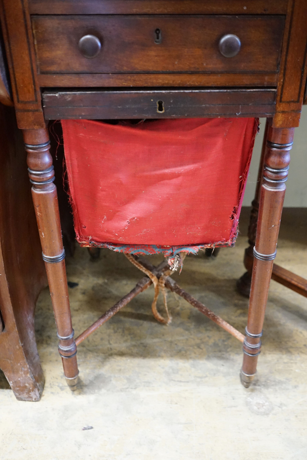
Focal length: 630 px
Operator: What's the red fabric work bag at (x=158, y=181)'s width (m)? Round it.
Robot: around 0.31 m
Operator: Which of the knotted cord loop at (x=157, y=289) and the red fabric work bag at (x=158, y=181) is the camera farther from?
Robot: the knotted cord loop
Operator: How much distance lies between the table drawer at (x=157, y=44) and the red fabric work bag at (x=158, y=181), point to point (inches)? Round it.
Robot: around 10 in
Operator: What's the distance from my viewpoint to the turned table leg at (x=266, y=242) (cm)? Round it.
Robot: around 108 cm
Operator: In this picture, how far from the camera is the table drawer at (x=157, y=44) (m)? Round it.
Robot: around 0.93 m
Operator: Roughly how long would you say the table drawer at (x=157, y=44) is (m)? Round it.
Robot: around 0.36 m
